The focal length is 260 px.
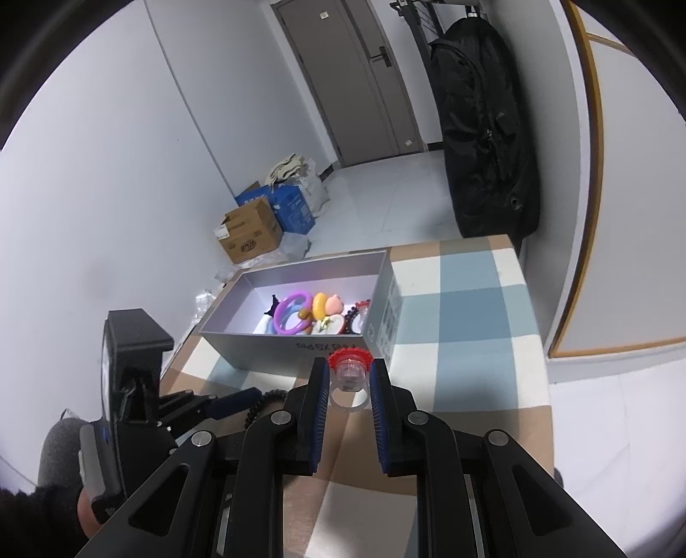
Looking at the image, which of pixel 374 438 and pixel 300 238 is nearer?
pixel 374 438

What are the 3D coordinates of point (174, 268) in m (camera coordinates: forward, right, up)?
(0.983, -0.780, 0.131)

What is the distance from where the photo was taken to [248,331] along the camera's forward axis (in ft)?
0.994

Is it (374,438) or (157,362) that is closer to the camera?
(157,362)

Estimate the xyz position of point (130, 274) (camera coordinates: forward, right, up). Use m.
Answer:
(0.781, -0.877, 0.092)

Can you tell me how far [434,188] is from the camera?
145.3cm

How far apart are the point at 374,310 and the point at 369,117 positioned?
97.45 inches

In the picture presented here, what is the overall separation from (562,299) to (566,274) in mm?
50

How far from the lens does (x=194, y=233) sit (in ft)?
3.544

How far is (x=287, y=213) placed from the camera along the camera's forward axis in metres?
1.330

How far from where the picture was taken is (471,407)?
162 mm

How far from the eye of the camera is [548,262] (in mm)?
370

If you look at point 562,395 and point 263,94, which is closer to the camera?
point 562,395

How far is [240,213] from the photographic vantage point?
1178 mm

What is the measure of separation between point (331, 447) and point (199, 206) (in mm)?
1302

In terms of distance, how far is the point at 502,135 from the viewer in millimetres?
296

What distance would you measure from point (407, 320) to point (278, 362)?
12.5cm
